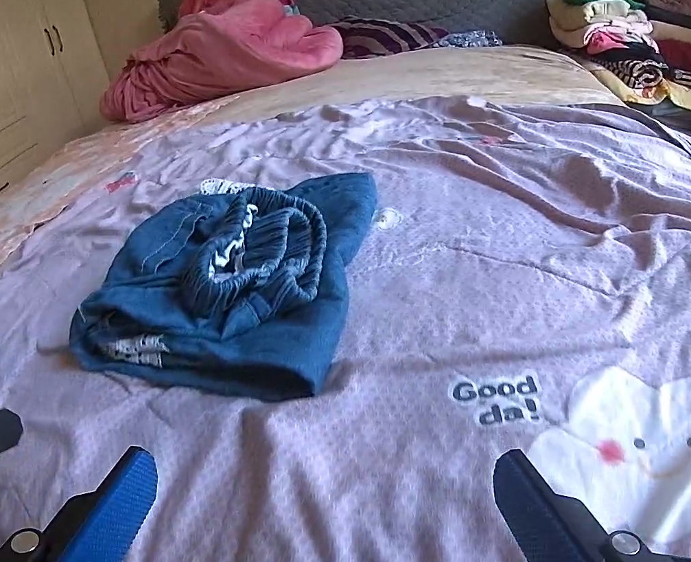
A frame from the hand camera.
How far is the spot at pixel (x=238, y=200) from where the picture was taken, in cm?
About 27.0 cm
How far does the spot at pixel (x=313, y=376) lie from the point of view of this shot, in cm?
About 20.4 cm
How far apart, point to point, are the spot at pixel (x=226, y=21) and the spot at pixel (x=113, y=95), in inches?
About 26.7 in
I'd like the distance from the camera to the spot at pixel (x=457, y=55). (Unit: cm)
About 130.2 cm
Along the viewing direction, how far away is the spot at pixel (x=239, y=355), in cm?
About 21.6 cm
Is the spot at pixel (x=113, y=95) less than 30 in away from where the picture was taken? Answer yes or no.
No
